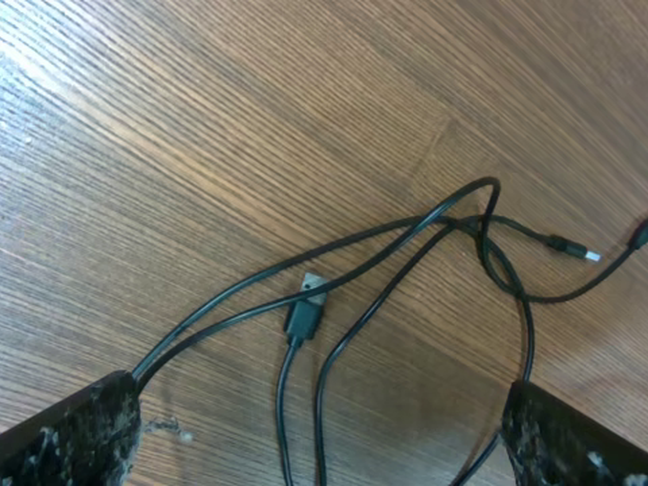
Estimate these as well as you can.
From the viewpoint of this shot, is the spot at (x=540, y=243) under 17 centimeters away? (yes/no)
No
